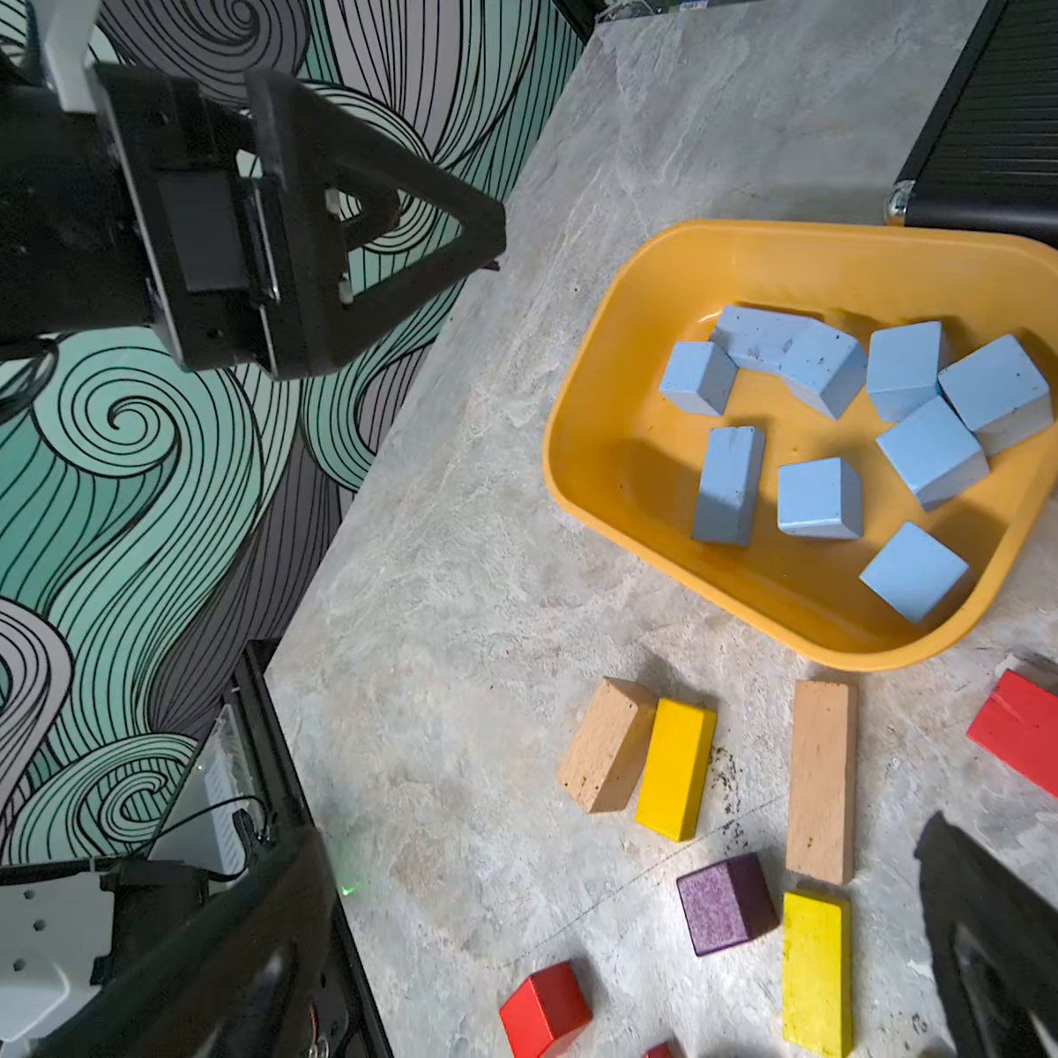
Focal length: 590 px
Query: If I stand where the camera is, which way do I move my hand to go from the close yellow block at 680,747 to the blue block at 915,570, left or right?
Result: right
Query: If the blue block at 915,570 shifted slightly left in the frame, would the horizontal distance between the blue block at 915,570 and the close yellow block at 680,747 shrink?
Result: yes
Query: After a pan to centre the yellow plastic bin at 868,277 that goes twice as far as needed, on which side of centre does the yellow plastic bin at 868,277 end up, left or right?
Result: left
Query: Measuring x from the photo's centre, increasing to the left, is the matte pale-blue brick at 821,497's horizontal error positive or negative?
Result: negative
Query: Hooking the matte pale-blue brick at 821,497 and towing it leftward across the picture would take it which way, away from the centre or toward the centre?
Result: toward the centre
